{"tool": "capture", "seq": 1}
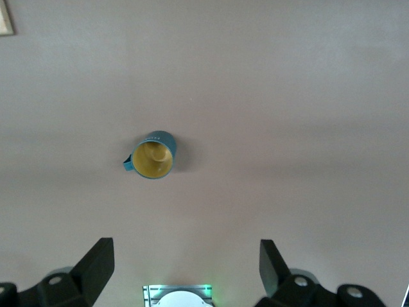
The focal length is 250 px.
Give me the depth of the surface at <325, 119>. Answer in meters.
0.56 metres

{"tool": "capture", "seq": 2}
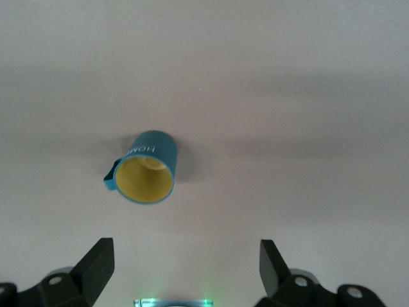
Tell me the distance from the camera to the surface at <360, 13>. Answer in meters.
0.33 metres

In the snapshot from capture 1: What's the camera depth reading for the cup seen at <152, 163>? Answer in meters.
0.57 metres

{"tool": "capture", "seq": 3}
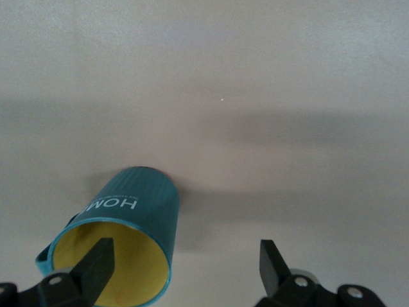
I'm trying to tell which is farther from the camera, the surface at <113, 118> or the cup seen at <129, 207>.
the surface at <113, 118>

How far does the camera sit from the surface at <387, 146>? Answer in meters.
0.24 metres

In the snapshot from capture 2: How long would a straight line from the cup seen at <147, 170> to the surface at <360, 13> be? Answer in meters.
0.39 metres

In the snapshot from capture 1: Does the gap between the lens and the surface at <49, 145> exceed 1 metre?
no

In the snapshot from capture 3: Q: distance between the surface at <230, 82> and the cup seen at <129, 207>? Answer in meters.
0.14 metres

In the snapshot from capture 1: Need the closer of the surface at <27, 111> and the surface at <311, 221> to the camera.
the surface at <27, 111>

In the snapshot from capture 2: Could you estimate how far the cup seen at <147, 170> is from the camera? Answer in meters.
0.44 metres

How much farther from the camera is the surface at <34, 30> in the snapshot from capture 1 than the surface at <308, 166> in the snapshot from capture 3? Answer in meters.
0.25 metres

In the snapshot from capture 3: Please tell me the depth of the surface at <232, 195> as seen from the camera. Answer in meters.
0.26 metres

